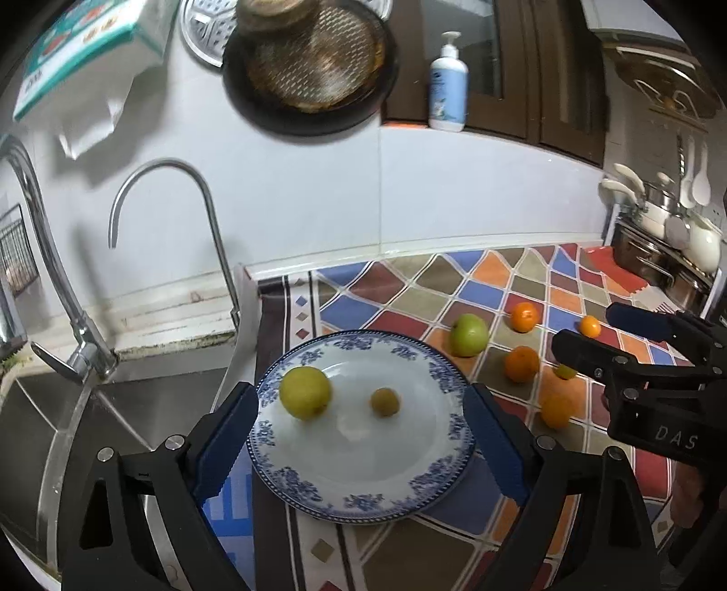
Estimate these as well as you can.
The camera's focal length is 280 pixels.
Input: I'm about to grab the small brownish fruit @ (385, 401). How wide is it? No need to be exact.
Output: 28 mm.
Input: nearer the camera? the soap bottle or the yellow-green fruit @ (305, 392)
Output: The yellow-green fruit.
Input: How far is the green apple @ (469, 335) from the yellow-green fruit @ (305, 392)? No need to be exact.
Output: 182 mm.
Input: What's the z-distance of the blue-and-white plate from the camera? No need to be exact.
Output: 182 mm.
